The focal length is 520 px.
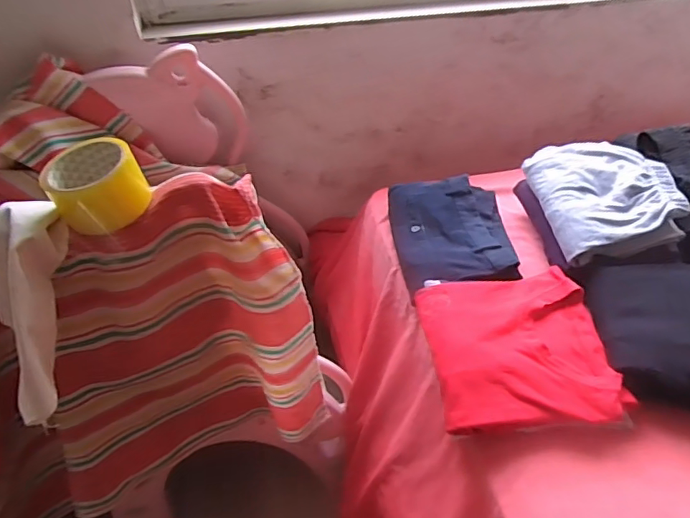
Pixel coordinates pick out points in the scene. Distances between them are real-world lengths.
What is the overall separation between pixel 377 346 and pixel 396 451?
16.7 centimetres

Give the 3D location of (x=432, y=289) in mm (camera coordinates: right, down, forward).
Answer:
(124, 43, 745)

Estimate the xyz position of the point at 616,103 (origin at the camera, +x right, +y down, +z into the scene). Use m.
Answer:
(0.624, -0.357, 1.216)

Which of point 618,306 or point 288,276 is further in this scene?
point 618,306

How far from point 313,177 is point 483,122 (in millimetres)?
411

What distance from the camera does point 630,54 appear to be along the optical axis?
1.153 m

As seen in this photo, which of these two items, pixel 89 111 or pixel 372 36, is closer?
pixel 89 111

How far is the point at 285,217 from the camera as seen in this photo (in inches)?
45.79

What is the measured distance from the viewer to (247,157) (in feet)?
3.559

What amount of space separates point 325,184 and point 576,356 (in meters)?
0.689

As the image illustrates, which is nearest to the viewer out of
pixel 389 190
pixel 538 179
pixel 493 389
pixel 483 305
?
pixel 493 389

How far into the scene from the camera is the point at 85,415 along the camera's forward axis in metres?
0.687

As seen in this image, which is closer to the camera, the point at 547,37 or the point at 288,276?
the point at 288,276

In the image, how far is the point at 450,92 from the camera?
1154mm

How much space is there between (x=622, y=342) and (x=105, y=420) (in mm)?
699

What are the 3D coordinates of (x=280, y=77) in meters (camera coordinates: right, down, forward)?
(-0.124, -0.347, 1.007)

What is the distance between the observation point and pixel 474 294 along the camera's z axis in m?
0.723

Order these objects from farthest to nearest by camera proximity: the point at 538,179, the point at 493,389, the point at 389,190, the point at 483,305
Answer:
the point at 389,190
the point at 538,179
the point at 483,305
the point at 493,389

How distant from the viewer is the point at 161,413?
2.475 ft

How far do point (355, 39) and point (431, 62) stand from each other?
17.5 cm

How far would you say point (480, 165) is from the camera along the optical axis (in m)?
1.268

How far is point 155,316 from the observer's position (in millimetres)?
632

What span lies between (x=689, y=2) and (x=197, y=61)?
0.995 m
